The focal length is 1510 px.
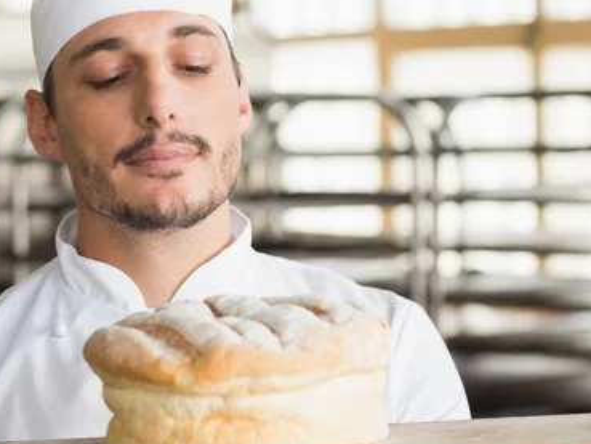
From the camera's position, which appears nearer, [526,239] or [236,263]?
[236,263]

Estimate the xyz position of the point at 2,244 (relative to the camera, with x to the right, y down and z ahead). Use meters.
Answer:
(-1.06, 0.08, 5.45)

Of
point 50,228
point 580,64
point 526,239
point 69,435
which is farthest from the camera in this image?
point 580,64

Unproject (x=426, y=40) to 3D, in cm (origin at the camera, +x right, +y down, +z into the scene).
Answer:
(71, -99, 823)

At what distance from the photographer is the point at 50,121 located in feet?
5.87

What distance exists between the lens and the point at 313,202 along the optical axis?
4.72m

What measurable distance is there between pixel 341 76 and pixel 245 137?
128 inches

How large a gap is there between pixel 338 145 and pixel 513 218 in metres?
1.31

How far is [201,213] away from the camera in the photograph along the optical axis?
163 cm

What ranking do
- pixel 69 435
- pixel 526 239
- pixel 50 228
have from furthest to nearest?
pixel 50 228
pixel 526 239
pixel 69 435

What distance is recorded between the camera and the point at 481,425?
130 cm

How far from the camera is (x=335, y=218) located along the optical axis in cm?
867

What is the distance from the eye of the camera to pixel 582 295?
15.1ft

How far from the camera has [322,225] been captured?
8.69 m

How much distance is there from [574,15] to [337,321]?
6574 mm

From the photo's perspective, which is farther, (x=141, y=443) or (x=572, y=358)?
(x=572, y=358)

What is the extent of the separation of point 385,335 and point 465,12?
693 cm

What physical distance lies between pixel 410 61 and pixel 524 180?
103cm

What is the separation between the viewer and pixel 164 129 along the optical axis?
5.17 feet

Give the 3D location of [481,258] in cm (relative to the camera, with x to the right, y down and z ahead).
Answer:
(103, 20, 838)

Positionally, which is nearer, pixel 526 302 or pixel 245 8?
pixel 526 302

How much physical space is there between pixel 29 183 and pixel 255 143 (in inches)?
38.0

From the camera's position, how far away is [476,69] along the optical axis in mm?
8041
